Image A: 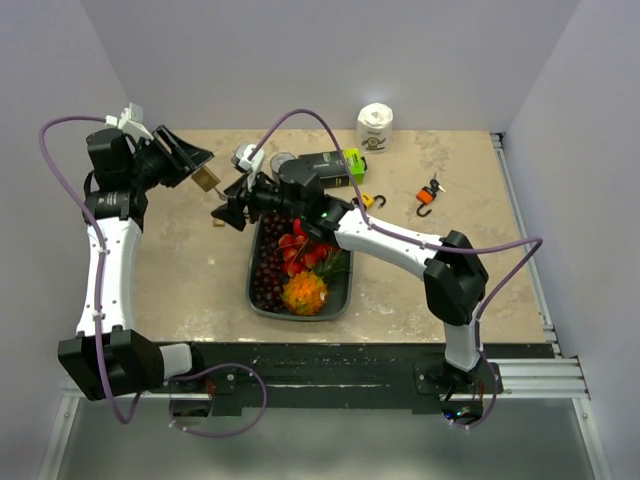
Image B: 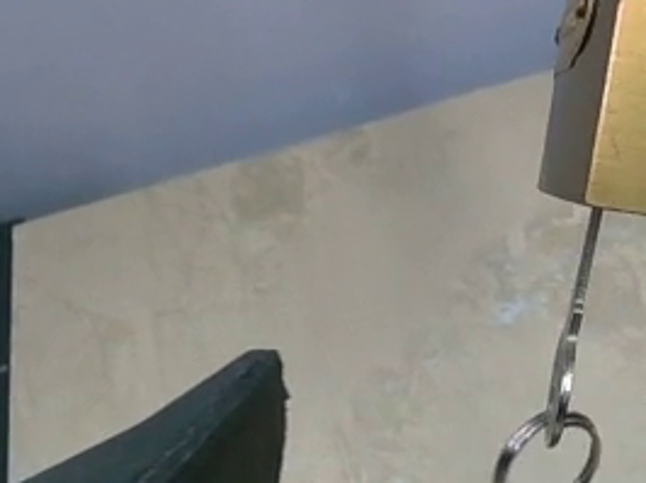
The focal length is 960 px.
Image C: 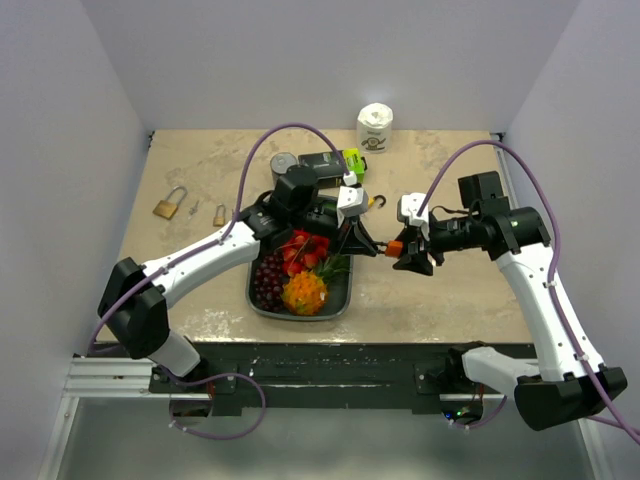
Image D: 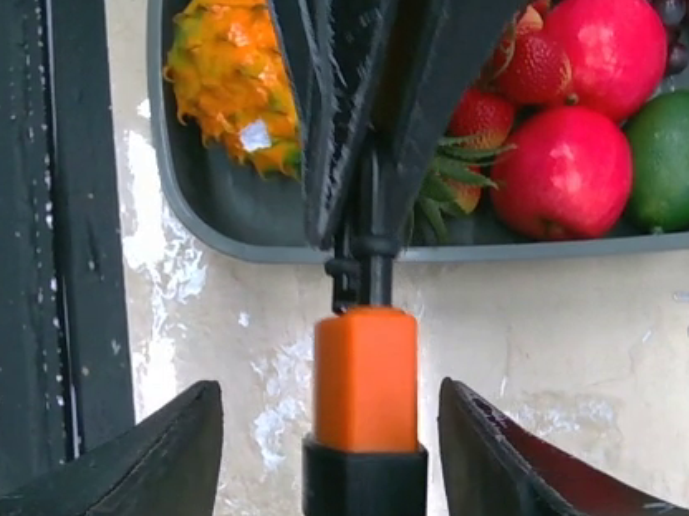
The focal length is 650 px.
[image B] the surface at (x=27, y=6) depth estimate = 52.2 centimetres
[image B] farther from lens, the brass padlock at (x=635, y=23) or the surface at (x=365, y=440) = the surface at (x=365, y=440)
